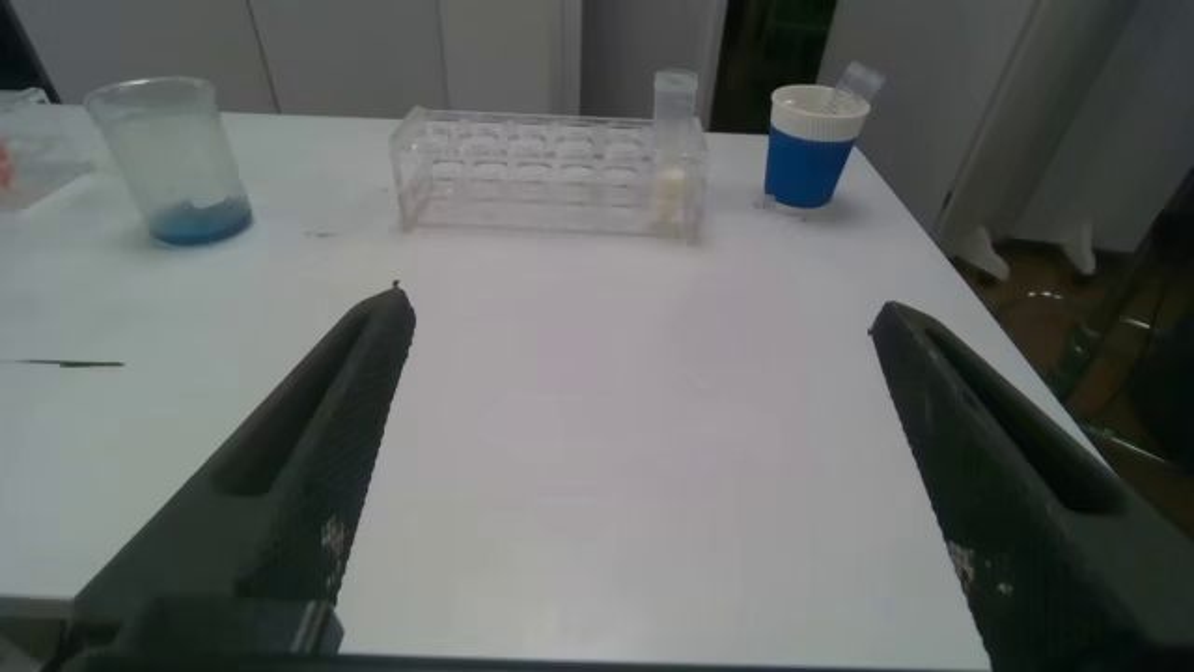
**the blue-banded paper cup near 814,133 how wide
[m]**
roughly 0.063 m

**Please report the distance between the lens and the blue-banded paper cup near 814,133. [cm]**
roughly 47.4 cm

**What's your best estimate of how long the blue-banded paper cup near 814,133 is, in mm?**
roughly 102 mm

